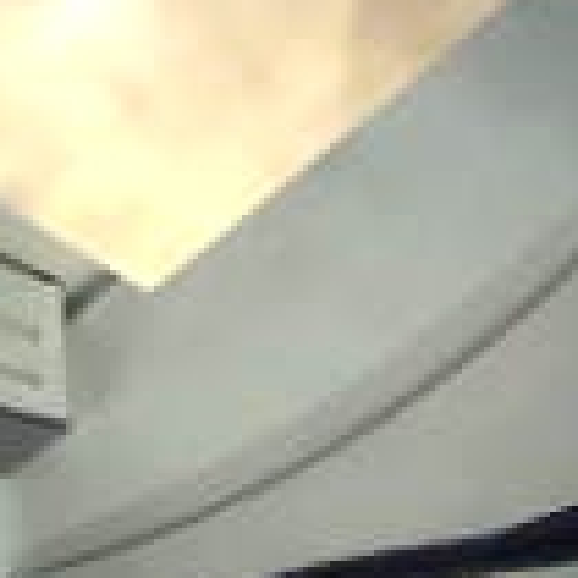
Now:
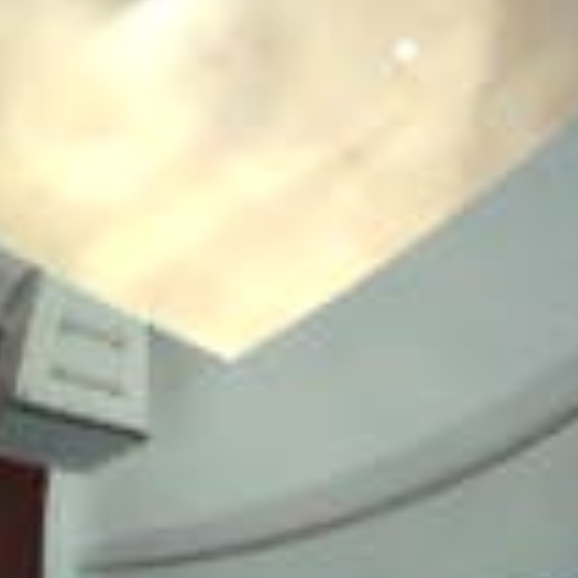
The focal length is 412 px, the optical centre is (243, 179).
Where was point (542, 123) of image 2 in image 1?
[411, 68]
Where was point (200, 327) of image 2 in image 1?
[123, 254]
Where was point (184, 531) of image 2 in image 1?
[113, 520]
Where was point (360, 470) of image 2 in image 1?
[281, 432]
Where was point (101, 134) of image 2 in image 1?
[40, 51]
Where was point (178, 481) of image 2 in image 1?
[103, 471]
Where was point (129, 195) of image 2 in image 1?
[58, 111]
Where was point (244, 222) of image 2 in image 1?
[159, 143]
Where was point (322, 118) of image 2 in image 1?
[224, 47]
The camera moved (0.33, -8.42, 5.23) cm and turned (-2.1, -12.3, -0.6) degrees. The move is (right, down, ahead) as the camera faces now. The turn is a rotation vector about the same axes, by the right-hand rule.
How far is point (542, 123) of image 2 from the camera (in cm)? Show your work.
Match in image 1: (411, 68)
Lens distortion: too large to triangulate
Depth ≈ 32.1 cm
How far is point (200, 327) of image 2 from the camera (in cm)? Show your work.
Match in image 1: (123, 254)
Lens distortion: small
With the camera's turn undone = (123, 254) rotated by (2.1, 12.3, 0.6) degrees = (214, 235)
Disparity in y = 235 - 327 = -92 px
Pixels from centre = 235 - 179 = 56 px
Depth = (focal length * move down - pixels from centre * move ahead) / disparity = (412 * (-8.42) - 56 * 5.23) / (-92) = (-3469.04 - 292.88) / (-92) = -3761.92 / (-92) = 40.9 cm
